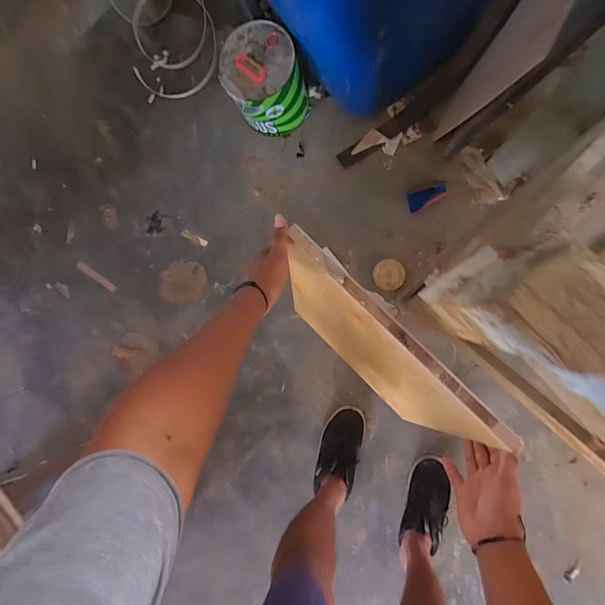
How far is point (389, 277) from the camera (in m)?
1.04
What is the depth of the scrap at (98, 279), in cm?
121.8
